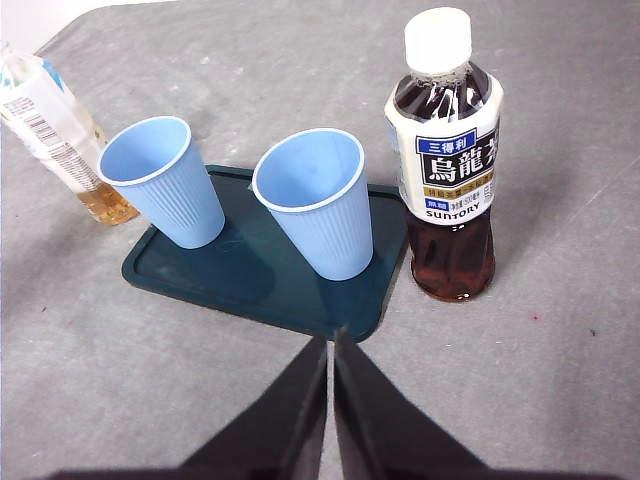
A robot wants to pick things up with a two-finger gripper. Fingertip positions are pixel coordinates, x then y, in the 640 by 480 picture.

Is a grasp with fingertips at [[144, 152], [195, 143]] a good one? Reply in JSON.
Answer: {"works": false, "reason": "too_narrow"}

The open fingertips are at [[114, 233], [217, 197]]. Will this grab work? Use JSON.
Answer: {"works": false, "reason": "slips"}

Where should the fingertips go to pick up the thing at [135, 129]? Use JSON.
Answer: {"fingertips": [[123, 208], [198, 142]]}

